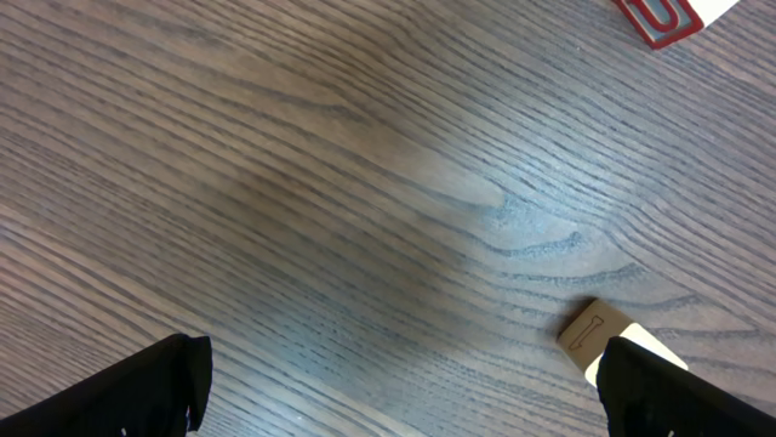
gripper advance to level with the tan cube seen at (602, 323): 5.8 centimetres
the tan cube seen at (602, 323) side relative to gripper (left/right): right
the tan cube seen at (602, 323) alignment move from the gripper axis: right: 9.0 centimetres, down: 3.9 centimetres
